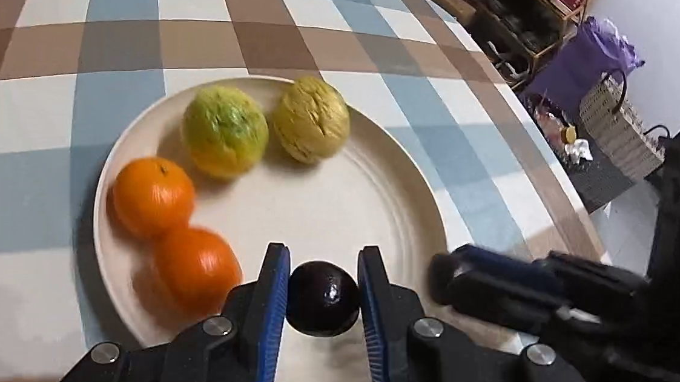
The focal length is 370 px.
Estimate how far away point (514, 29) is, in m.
1.582
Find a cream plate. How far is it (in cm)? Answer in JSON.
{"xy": [368, 194], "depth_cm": 28.3}
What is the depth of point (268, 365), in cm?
7.2
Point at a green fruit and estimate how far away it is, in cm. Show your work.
Location: (223, 126)
Opposite edges: (187, 106), (260, 158)
Size in pixels = √((260 - 187)² + (158 - 106)²) = 90 px
Physical size ≈ 5.4 cm
Distance from the camera = focal length × physical size / size in pixels = 370 × 5.4 / 90 = 22.2 cm
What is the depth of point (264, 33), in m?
0.365
